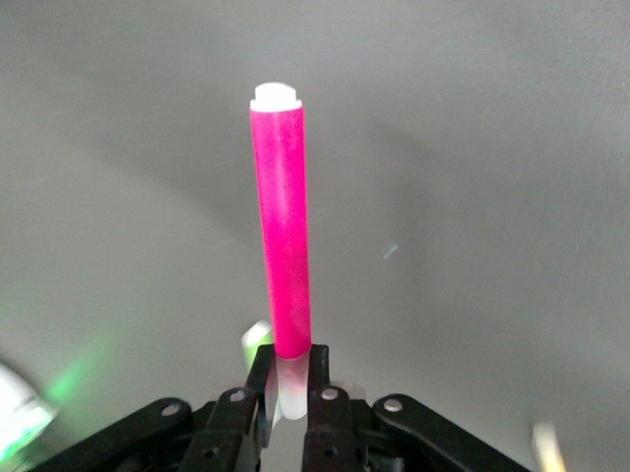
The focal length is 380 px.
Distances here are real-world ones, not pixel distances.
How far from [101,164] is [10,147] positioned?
8.0 centimetres

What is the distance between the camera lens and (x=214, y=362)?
1.228 feet

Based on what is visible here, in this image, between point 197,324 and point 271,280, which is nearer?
point 271,280

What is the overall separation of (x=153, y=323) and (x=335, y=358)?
178mm

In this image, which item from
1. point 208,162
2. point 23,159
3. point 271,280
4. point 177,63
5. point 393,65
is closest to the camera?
point 271,280

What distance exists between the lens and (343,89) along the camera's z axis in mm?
204

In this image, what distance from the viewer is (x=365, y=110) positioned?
20.7cm

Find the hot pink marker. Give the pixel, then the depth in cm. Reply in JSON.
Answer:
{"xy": [281, 226], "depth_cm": 11.1}

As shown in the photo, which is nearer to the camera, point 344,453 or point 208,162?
point 344,453

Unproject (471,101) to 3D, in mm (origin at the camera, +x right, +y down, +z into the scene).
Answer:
(77, -70, 192)

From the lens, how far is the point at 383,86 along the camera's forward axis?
198 millimetres

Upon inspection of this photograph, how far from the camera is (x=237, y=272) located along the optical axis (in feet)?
0.981

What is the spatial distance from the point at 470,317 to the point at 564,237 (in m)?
0.082

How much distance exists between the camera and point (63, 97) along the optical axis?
0.251 metres

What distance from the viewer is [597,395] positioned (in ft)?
0.906

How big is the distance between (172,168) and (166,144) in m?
0.017

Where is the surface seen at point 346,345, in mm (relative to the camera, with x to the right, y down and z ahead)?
(24, 87, 313)

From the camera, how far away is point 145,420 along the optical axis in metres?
0.106
